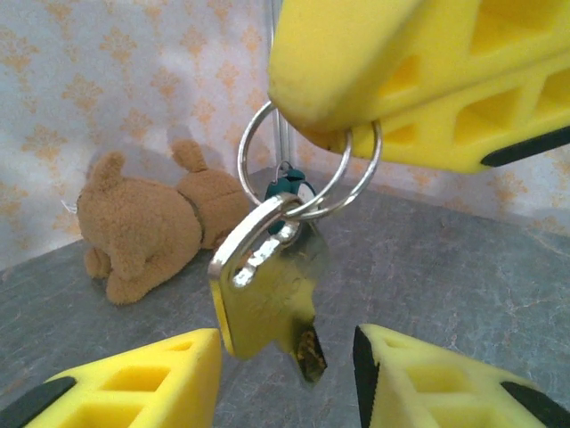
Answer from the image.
If someone looked at this image through the back of the sheet, on which side of the brown teddy bear would they see the key at (262, 300), left or right?
left
If the arm jogs its gripper a bit to the left in the camera image, does that move it toward or away from the brown teddy bear?
toward
Suppose a leash fixed at the camera lets a toy go as far as the key at (262, 300) at most. Could the toy get to the brown teddy bear?
no
